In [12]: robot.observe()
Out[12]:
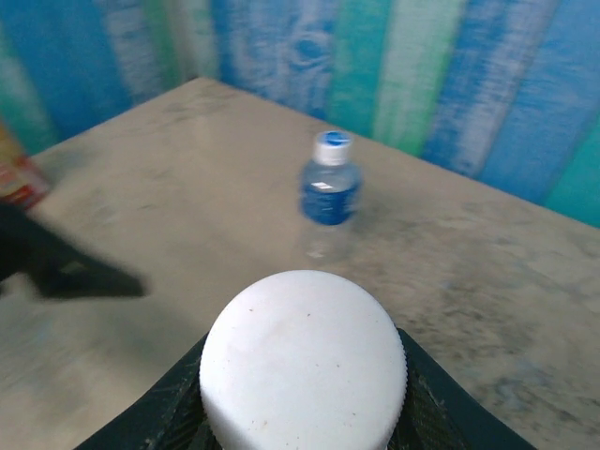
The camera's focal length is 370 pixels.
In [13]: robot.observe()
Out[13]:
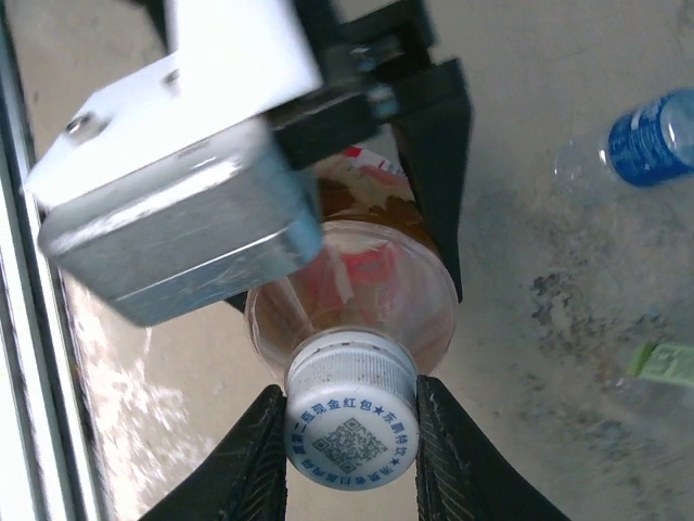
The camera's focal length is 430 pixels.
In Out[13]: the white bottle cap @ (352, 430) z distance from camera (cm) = 9
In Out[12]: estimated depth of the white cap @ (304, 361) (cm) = 7
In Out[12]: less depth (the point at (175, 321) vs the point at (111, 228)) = point at (175, 321)
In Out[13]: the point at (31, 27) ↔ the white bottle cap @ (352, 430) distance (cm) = 41
